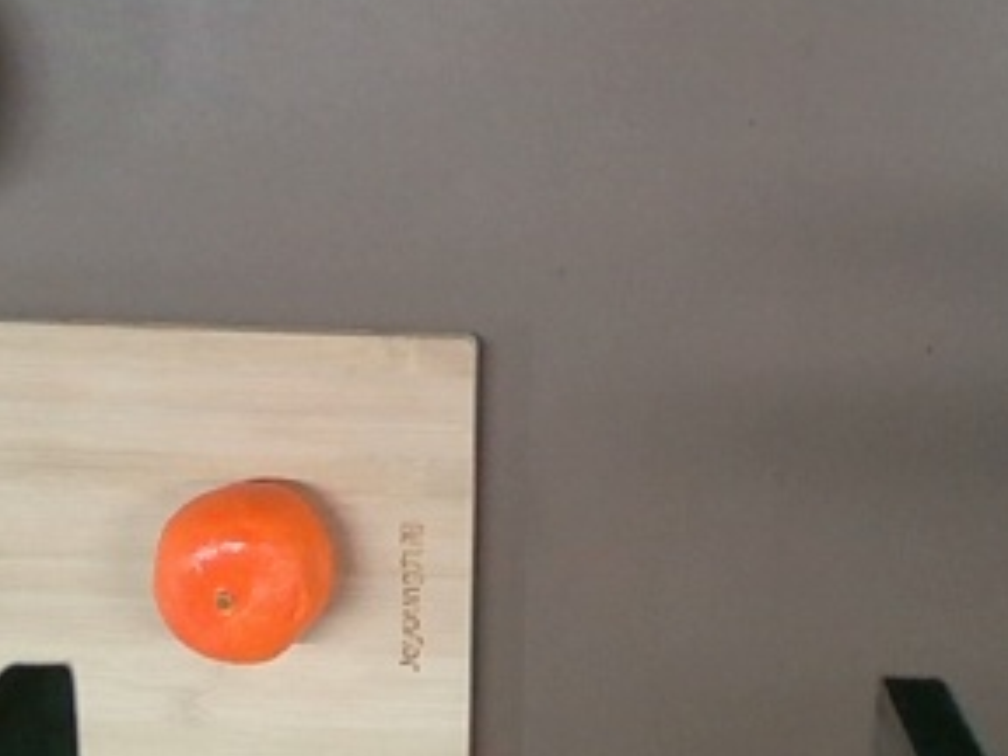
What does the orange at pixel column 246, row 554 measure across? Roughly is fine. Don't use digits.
Seven centimetres.
